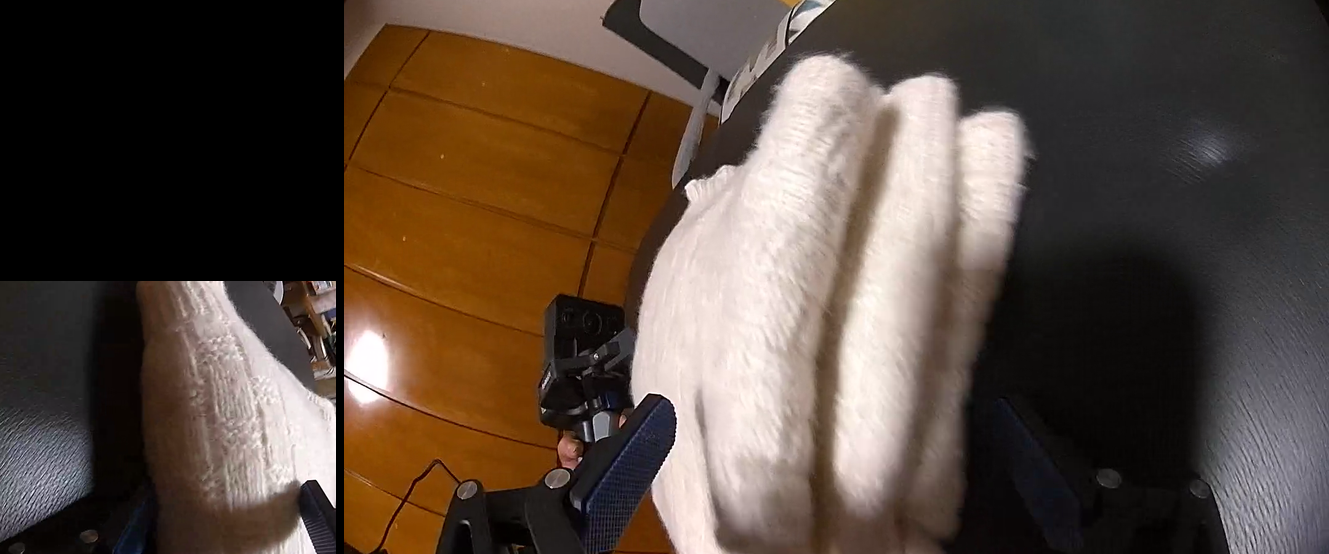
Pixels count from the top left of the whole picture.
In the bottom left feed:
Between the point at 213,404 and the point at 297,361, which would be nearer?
the point at 213,404

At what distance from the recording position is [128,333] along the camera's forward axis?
158mm

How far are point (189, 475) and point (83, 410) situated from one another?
0.06 m

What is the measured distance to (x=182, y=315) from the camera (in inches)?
4.76

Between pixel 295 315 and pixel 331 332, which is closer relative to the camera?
pixel 295 315

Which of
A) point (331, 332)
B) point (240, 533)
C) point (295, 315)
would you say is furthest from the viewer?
point (331, 332)

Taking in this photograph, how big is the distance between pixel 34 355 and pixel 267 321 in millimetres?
423

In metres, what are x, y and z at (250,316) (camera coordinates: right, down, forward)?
(0.117, -0.150, 0.357)

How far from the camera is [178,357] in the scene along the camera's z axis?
4.46 inches

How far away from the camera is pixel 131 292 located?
16.6cm

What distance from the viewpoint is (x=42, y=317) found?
114 millimetres

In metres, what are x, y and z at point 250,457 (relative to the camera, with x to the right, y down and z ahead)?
(0.033, 0.016, 0.102)

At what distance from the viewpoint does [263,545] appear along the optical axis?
95 mm

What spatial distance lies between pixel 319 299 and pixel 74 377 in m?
1.80

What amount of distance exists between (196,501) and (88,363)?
3.40 inches

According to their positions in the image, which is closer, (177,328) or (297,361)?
(177,328)

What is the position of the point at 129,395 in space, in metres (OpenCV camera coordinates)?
(-0.022, -0.012, 0.150)

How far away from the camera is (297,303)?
104.7cm

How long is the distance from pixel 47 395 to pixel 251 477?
0.313 ft

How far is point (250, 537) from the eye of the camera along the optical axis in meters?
0.10

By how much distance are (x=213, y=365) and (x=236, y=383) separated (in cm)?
1.3

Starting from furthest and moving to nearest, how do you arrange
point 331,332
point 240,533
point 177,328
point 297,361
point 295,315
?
point 331,332 → point 295,315 → point 297,361 → point 177,328 → point 240,533

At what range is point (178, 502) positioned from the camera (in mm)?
105
